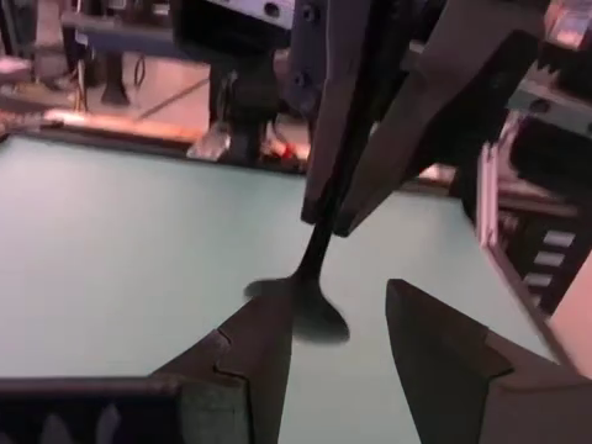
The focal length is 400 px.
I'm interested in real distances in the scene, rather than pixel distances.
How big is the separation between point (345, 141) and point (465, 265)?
1.413 feet

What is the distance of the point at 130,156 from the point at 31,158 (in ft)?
0.438

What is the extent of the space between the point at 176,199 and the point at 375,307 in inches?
11.78

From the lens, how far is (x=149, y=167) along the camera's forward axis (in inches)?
23.94

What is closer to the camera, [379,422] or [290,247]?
[379,422]

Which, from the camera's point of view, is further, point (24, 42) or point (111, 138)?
point (24, 42)

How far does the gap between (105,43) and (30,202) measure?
625mm

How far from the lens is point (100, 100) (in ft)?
11.366

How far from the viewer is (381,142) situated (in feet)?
0.345

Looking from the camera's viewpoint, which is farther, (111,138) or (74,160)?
(111,138)

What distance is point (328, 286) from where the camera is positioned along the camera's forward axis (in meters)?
0.414

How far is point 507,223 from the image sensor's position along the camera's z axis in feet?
2.129

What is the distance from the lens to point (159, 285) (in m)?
0.385

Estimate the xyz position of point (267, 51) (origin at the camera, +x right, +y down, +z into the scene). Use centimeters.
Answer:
(-1.2, -7.3, 17.1)

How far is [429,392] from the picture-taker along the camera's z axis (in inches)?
3.05

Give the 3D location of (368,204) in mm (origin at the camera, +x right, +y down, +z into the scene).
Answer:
(19, -5, 103)

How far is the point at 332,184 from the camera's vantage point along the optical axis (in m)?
0.101
